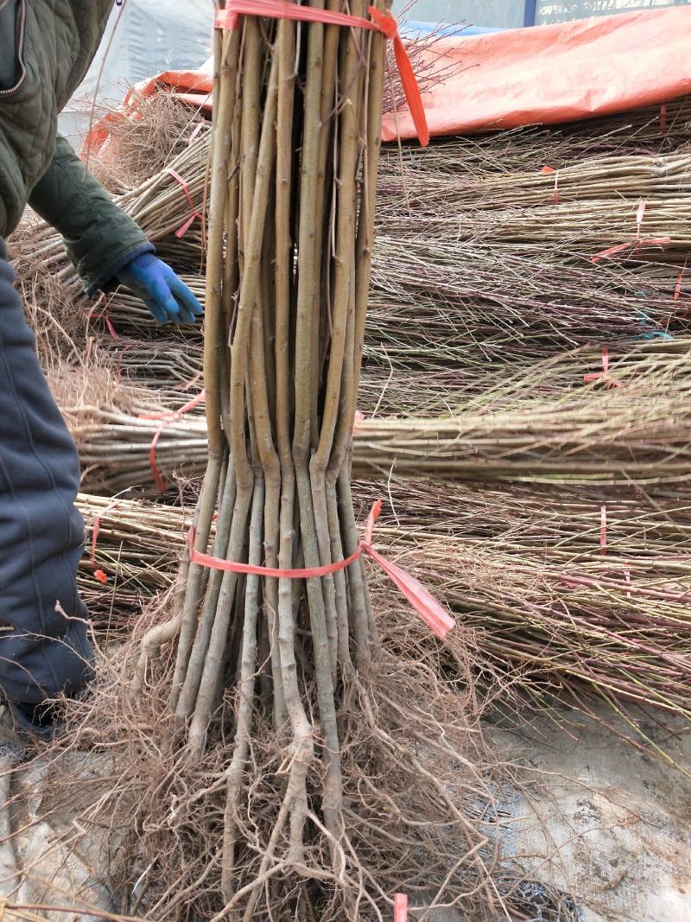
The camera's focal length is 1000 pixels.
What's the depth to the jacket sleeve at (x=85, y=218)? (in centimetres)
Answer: About 169.3 cm.
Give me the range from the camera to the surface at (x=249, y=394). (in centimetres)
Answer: It's roughly 106.5 cm from the lens.
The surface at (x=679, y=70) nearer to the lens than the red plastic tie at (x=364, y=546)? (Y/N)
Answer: N
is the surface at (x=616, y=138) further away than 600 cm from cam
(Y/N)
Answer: N
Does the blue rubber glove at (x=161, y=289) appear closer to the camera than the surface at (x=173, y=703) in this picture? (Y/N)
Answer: N
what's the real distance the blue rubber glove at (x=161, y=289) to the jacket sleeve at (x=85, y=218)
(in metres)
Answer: About 0.192 m apart.
